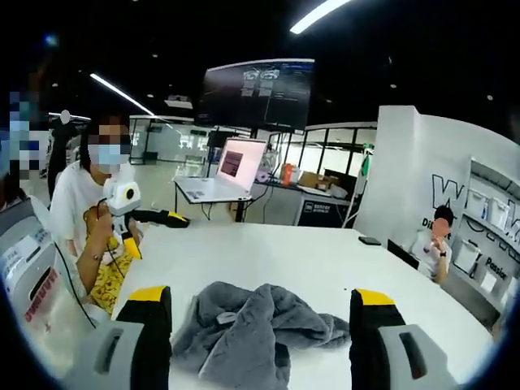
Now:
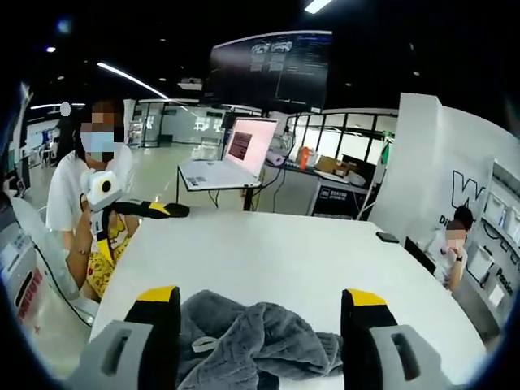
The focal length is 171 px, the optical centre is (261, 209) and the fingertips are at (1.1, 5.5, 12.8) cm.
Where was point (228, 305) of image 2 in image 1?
[239, 290]
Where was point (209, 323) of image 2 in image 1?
[227, 303]
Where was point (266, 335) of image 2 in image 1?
[274, 305]
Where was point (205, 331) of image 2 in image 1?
[224, 308]
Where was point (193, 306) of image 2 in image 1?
[211, 293]
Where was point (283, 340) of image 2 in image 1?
[288, 311]
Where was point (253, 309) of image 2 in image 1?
[262, 287]
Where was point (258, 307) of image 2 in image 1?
[265, 286]
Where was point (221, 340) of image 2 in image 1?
[240, 313]
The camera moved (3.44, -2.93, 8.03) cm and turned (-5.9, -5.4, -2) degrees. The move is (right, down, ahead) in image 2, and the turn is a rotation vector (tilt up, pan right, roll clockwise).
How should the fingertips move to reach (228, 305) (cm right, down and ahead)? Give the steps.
In image 1: (239, 290)
Lens distortion: too large to triangulate
Depth by eye ≈ 23.1 cm
Right of the camera ≈ -5.0 cm
Down from the camera ≈ 15.0 cm
Offset = (right, down, depth) − fingertips = (-5.0, 15.0, 23.1) − (1.1, 5.5, 12.8) = (-6.1, 9.5, 10.3) cm
Would closing now pinch that exact spot? no
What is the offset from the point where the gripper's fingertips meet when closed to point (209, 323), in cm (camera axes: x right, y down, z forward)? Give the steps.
In image 1: (227, 303)
Lens distortion: too large to triangulate
Depth by eye ≈ 19.0 cm
Right of the camera ≈ -7.2 cm
Down from the camera ≈ 15.9 cm
Offset = (right, down, depth) − fingertips = (-7.2, 15.9, 19.0) − (1.1, 5.5, 12.8) = (-8.3, 10.4, 6.2) cm
Would closing now pinch that exact spot? no
